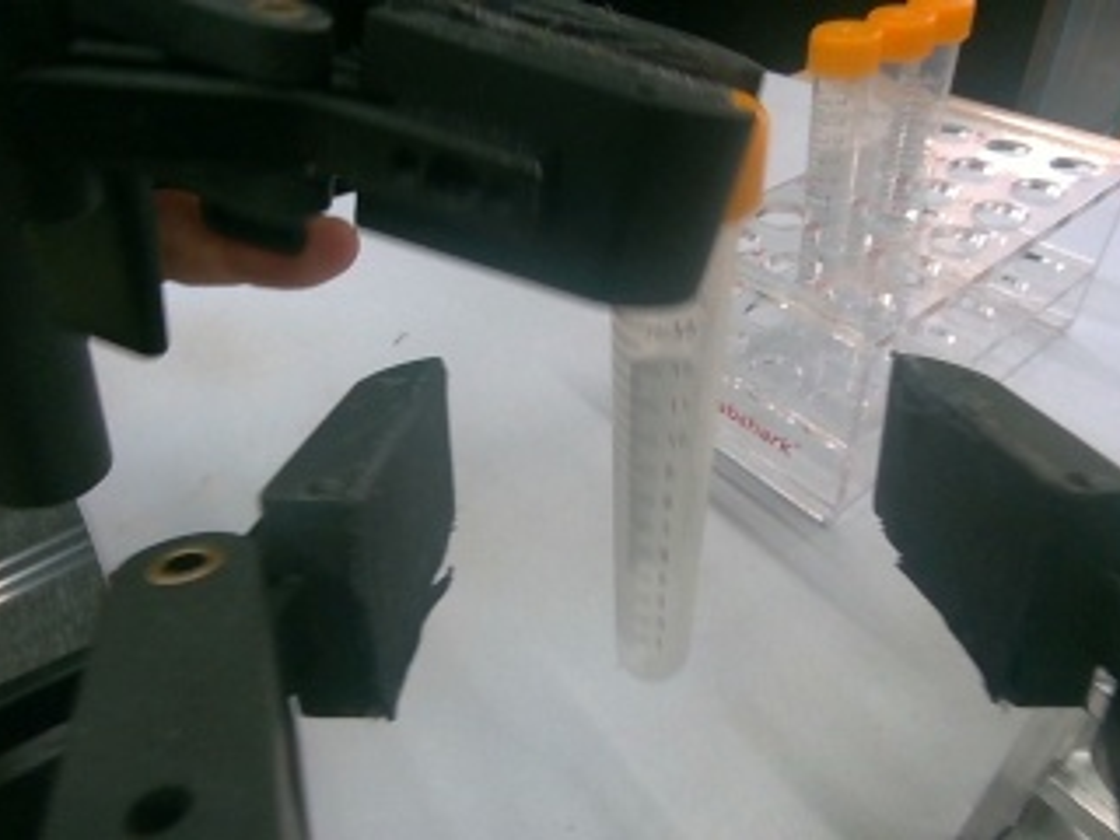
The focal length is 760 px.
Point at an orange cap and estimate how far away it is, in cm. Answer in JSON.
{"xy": [841, 40], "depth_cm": 22.0}
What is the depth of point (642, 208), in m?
0.079
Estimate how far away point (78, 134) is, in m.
0.068
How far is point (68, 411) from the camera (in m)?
0.141
